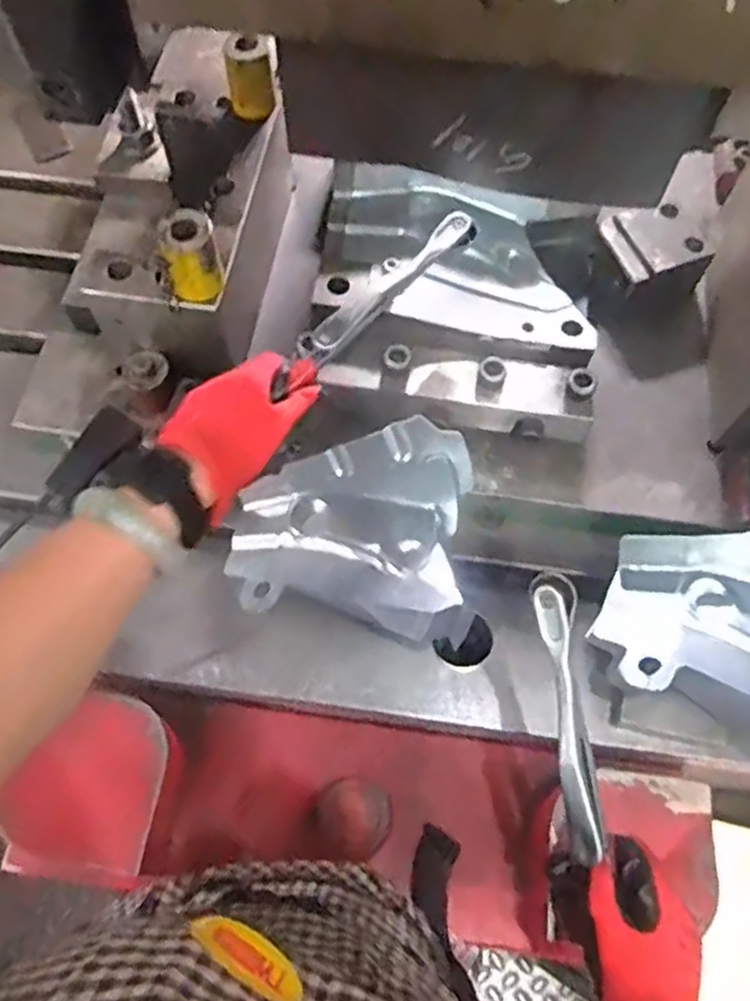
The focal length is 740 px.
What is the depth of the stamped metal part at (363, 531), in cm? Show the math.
Edges: (227, 525), (458, 525)
True span ≈ 18.6 cm
Span in pixels = 458 - 227 = 231 px
Distance = focal length × true span / span in pixels = 740 × 18.6 / 231 = 59.6 cm
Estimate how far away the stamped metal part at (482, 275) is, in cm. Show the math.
Edges: (321, 262), (596, 328)
True span ≈ 25.9 cm
Span in pixels = √((596 - 321)² + (328 - 262)²) = 283 px
Distance = focal length × true span / span in pixels = 740 × 25.9 / 283 = 67.7 cm
